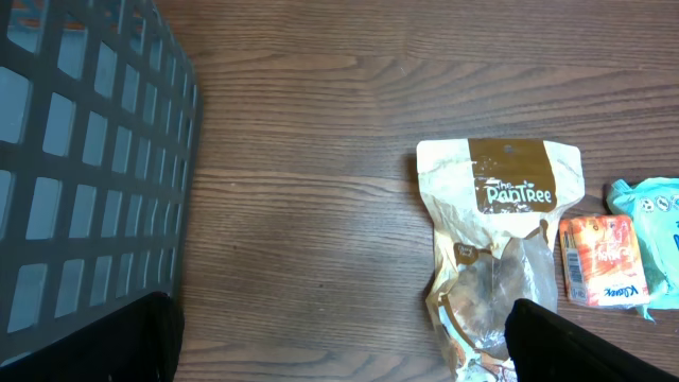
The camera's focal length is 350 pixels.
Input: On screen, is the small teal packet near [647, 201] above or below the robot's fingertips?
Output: Above.
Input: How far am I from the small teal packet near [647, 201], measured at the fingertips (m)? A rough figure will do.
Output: 0.34 metres.
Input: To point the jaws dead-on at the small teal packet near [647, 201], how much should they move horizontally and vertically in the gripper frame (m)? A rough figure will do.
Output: Right by 0.27 metres, down by 0.07 metres.
